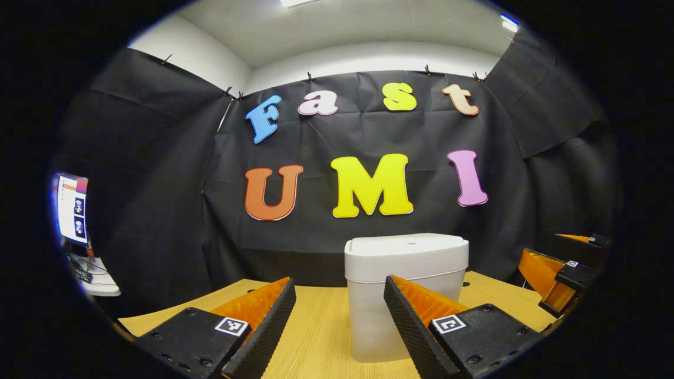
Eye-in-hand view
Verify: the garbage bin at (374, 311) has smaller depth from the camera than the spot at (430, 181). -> yes
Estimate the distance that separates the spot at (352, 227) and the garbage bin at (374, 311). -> 54.1 centimetres
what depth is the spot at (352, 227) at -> 73.9 centimetres
